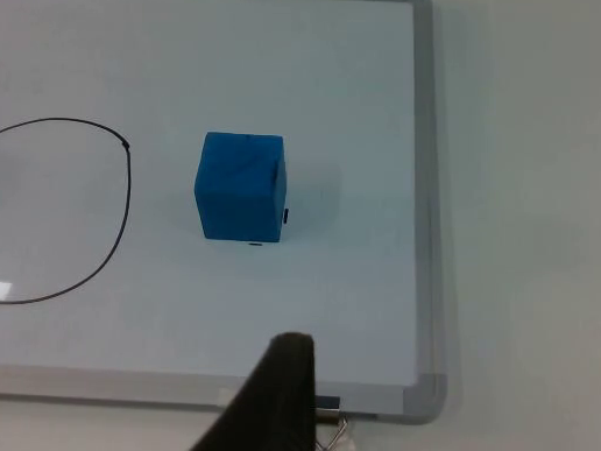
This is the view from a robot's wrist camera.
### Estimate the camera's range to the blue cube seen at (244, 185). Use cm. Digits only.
42.7

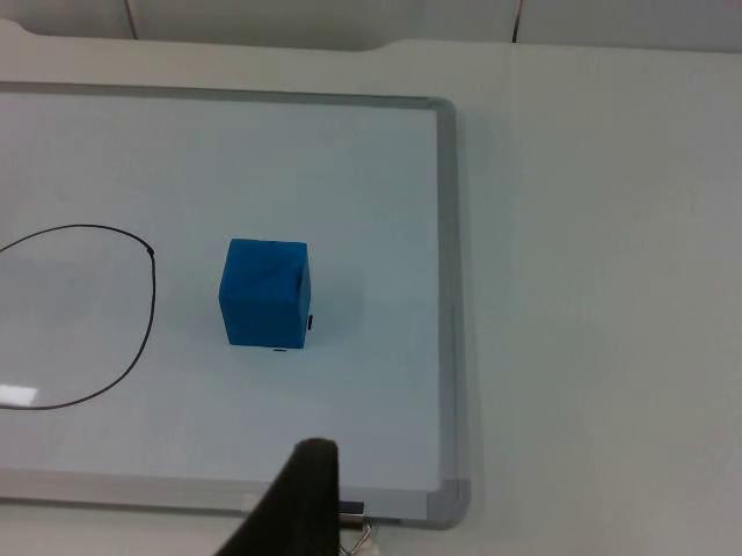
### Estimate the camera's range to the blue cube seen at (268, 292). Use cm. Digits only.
42.7

